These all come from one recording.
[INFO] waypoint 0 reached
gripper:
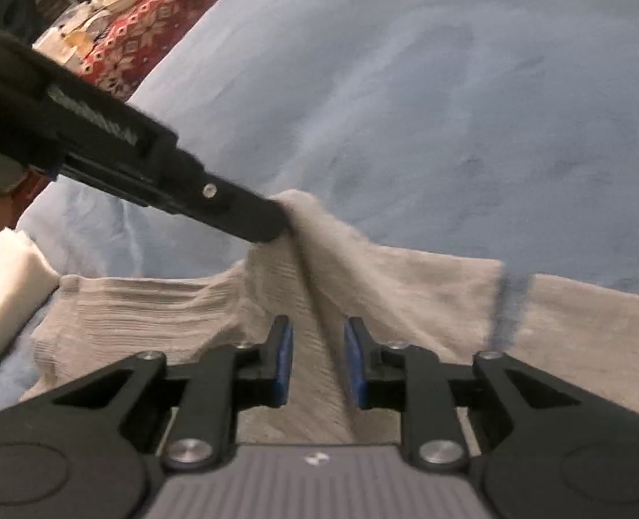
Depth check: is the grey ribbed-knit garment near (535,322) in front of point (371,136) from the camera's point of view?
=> Yes
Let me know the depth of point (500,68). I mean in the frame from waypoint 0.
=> 22.8 cm
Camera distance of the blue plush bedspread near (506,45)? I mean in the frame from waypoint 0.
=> 23.5 cm
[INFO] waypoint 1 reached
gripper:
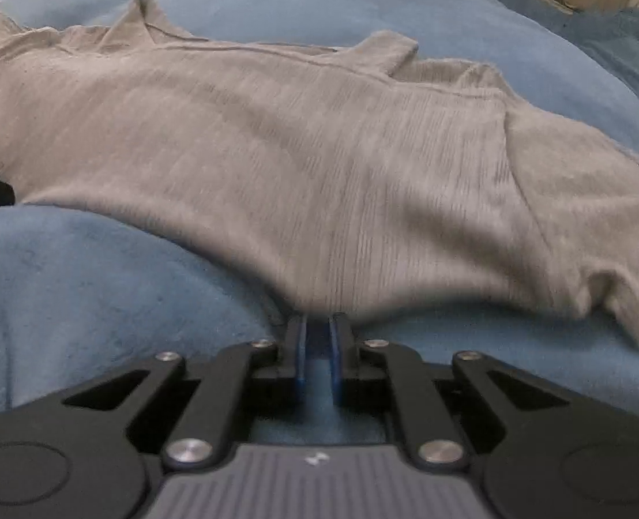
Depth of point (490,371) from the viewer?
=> 8.1 cm
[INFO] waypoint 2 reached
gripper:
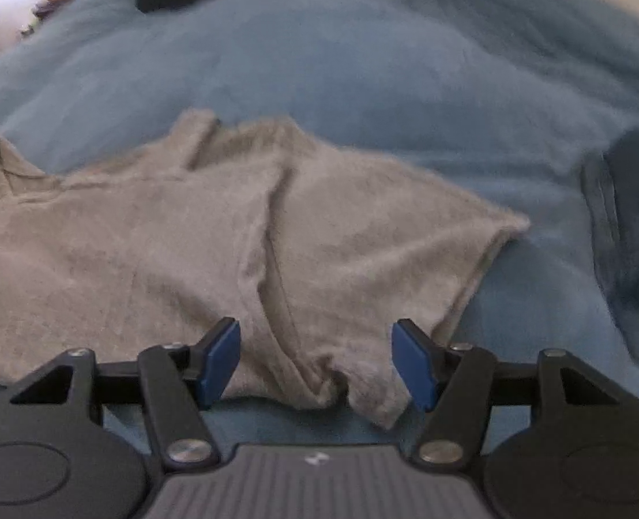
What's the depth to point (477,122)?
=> 32.2 cm
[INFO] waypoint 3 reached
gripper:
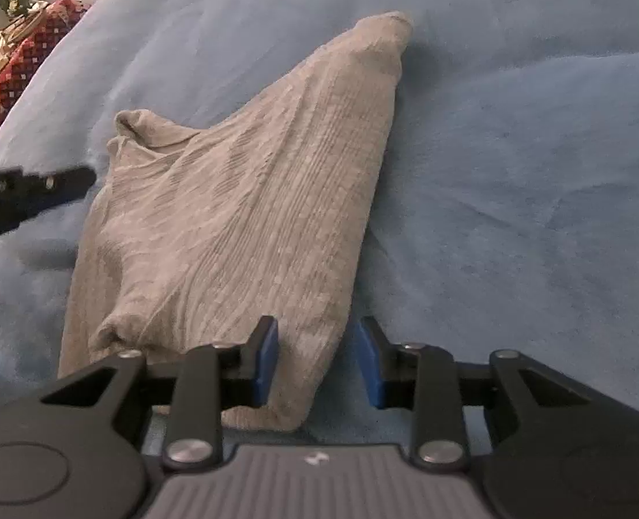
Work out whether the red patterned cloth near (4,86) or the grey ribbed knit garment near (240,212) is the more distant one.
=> The red patterned cloth
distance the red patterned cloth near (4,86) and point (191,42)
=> 117.2 cm
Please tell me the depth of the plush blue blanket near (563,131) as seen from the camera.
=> 16.4 cm
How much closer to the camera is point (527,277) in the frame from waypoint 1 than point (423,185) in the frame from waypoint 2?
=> 9.6 cm
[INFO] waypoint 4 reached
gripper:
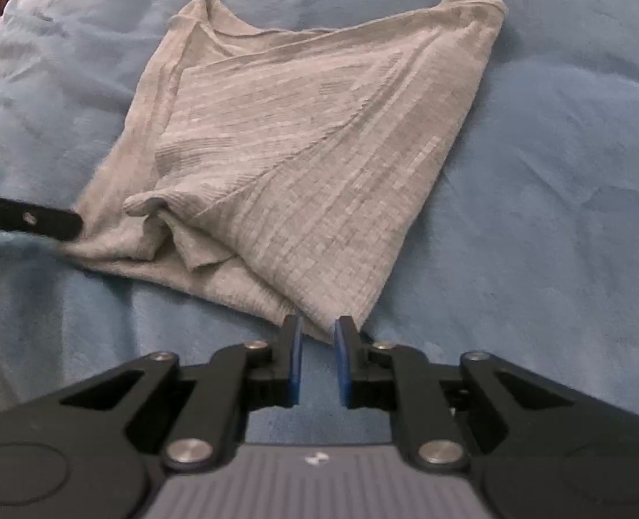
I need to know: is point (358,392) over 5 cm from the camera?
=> Yes
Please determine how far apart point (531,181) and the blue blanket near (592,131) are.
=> 5.2 cm
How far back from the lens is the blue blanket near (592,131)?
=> 19.5 cm
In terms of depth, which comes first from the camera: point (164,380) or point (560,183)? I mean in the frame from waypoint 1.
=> Point (164,380)
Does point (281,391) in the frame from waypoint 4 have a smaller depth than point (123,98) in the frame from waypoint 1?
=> Yes
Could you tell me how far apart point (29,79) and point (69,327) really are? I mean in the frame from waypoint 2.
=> 56.9 cm
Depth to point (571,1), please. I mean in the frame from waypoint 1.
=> 139.5 cm
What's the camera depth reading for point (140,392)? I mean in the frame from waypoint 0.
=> 7.3 cm
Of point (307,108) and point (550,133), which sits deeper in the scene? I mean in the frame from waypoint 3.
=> Point (307,108)
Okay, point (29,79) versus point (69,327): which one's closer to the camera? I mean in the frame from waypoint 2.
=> Point (69,327)
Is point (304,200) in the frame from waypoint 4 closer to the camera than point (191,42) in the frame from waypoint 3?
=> Yes
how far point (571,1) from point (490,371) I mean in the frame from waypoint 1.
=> 204.9 cm
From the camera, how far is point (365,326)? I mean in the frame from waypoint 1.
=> 14.5 cm
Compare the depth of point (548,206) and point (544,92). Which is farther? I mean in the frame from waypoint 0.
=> Point (544,92)
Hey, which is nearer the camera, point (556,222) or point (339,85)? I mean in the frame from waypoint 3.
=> Point (556,222)
